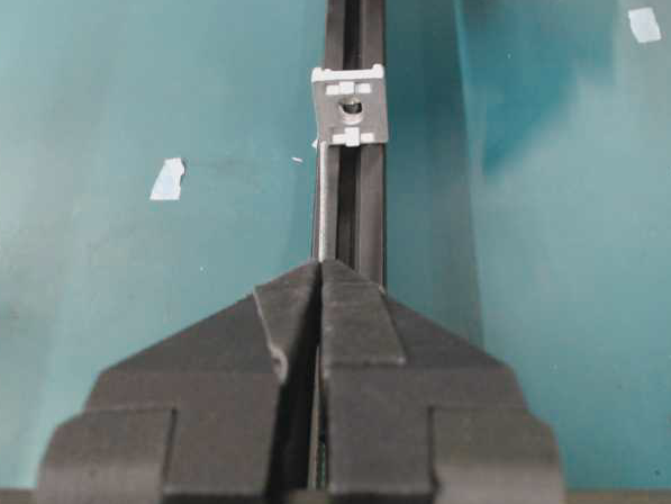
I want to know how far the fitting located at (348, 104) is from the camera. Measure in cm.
19.8 cm
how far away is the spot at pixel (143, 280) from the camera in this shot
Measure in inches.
9.3 in
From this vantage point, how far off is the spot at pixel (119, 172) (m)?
0.262 m
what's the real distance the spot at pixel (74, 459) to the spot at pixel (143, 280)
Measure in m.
0.174 m
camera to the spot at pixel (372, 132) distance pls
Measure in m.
0.208 m
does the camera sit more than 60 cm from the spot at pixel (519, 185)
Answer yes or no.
no
